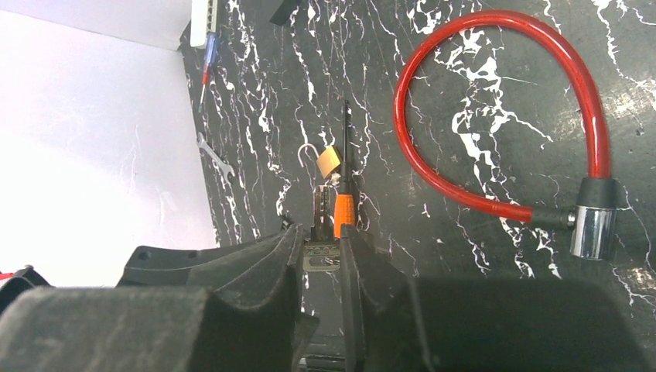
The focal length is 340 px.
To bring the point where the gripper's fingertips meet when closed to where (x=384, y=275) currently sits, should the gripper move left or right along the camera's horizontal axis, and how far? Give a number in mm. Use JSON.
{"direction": "right", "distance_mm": 23}

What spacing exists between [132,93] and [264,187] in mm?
434

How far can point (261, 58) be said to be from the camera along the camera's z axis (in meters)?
0.57

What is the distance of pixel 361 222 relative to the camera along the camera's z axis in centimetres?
43.0

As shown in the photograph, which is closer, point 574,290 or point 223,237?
point 574,290

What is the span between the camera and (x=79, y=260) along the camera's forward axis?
0.60m

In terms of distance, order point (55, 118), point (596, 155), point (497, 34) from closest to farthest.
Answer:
point (596, 155) < point (497, 34) < point (55, 118)

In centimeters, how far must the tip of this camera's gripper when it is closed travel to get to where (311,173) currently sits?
34.7

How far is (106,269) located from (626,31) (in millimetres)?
791

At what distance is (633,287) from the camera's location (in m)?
0.25

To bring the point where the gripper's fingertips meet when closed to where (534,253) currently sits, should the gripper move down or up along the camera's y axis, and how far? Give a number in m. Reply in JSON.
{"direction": "down", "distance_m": 0.039}

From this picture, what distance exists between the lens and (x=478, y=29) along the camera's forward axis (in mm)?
316

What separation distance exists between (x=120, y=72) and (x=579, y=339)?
91.7 centimetres

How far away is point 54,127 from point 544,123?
0.80 meters

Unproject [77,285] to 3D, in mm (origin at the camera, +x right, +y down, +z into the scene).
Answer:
(-448, 171, 592)

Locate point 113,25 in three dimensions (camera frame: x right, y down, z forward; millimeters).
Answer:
(-476, -361, 733)

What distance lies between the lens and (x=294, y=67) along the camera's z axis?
20.06 inches

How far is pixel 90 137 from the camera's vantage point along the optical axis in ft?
2.21

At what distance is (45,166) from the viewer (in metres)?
0.61

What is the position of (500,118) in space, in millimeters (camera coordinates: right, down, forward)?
(158, -65, 306)

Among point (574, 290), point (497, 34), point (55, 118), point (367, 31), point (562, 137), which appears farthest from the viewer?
point (55, 118)

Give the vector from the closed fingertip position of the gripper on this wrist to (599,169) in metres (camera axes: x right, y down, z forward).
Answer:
(0.209, -0.033, 0.098)

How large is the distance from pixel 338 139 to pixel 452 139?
16.0 cm

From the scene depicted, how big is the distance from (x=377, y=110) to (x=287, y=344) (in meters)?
0.34

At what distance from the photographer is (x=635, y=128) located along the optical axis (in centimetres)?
24.1

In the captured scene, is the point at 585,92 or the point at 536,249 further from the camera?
the point at 536,249

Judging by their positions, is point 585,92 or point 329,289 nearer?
point 585,92
